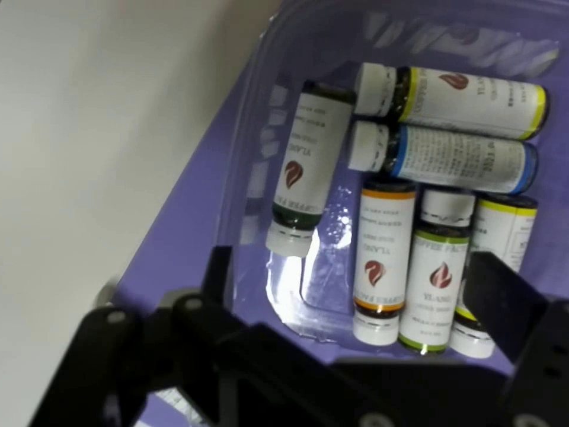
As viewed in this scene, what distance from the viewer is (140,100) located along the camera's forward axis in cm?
20.9

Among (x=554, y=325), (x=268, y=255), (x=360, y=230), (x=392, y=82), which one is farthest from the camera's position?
(x=268, y=255)

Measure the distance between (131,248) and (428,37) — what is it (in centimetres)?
17.6

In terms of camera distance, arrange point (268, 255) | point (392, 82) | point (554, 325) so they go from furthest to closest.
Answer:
point (268, 255) → point (392, 82) → point (554, 325)

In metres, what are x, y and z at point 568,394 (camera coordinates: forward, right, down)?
(0.079, 0.051, 0.032)

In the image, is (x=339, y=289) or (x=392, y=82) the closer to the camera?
(x=392, y=82)

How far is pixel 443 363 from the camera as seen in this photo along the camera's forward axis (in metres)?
0.10

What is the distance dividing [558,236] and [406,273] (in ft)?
0.27

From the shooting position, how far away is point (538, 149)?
210 mm

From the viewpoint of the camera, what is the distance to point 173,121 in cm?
21.2

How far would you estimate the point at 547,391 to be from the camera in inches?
3.13

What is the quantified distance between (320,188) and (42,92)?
5.63 inches

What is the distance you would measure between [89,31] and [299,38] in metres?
0.10

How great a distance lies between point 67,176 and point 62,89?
0.04 metres

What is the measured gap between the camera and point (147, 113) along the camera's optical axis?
8.29 inches

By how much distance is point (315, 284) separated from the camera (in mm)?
227

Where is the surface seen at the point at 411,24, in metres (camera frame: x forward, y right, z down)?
(0.194, 0.056, -0.083)

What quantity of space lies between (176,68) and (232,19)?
0.113 feet

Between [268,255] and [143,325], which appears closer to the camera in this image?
[143,325]

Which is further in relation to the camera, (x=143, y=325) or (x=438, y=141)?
(x=438, y=141)

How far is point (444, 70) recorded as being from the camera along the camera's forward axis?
7.66 inches

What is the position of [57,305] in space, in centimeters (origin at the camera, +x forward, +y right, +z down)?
(23.3, -12.4, 5.0)

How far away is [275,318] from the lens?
234mm
